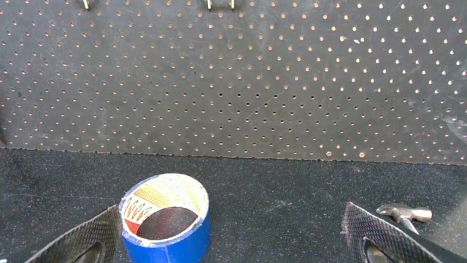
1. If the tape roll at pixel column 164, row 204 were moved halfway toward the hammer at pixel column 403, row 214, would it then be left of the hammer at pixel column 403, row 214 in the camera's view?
Yes
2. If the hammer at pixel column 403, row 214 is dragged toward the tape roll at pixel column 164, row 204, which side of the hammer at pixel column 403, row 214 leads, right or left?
Left
